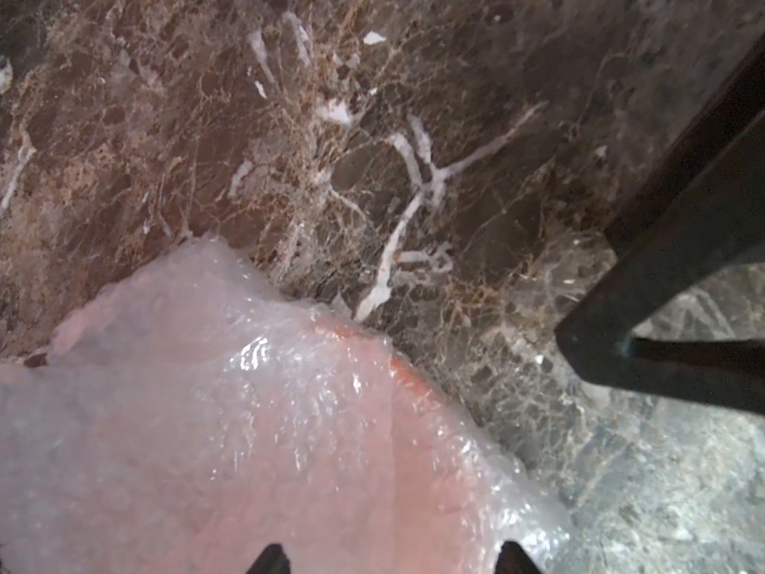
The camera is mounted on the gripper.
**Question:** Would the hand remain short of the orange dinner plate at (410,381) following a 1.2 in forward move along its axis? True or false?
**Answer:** true

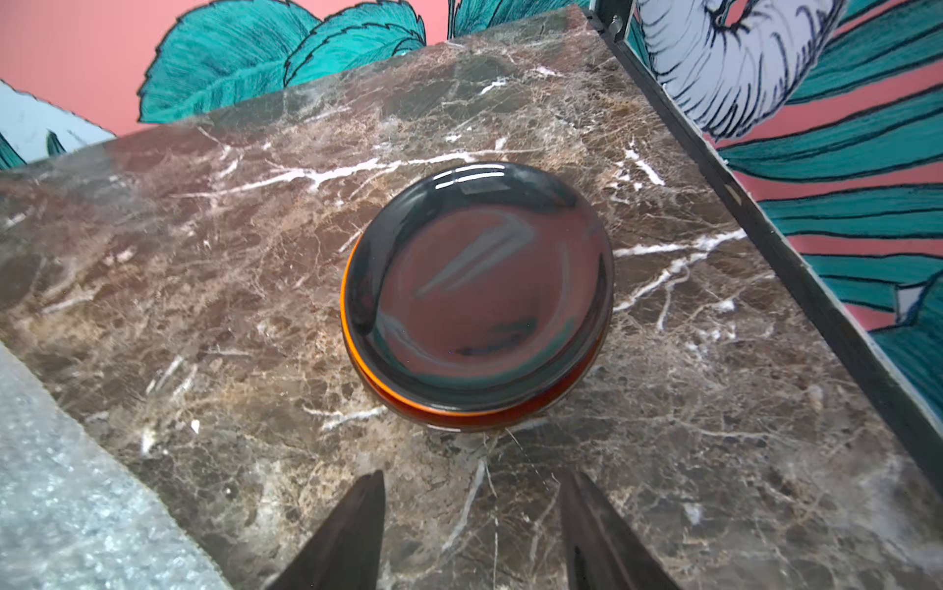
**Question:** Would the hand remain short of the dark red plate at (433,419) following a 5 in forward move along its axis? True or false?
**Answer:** false

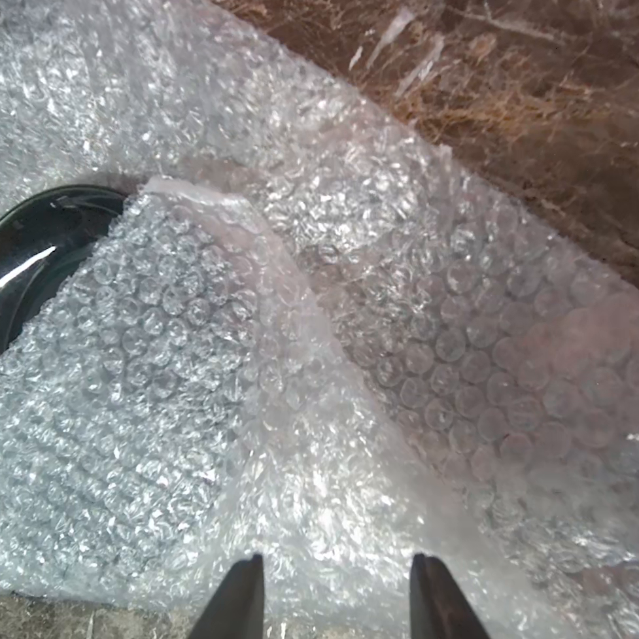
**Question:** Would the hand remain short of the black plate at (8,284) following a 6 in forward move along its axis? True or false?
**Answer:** false

